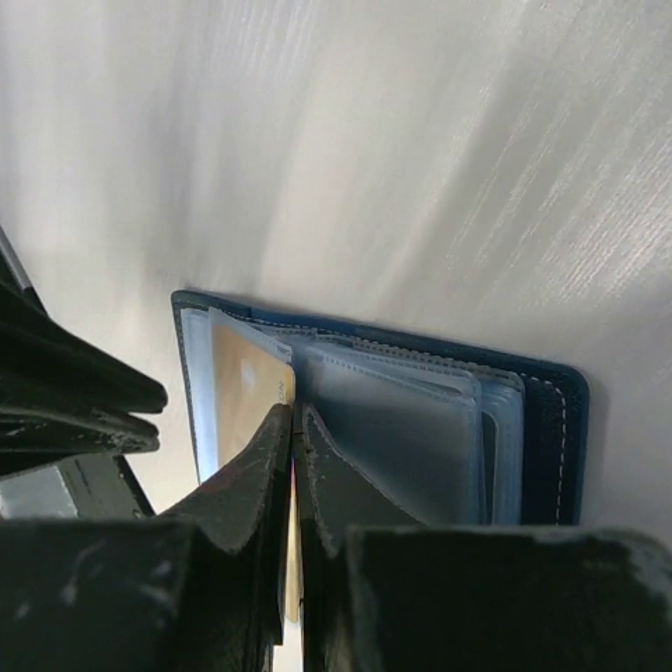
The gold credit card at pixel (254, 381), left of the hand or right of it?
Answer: left
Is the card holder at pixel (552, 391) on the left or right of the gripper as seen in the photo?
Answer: right
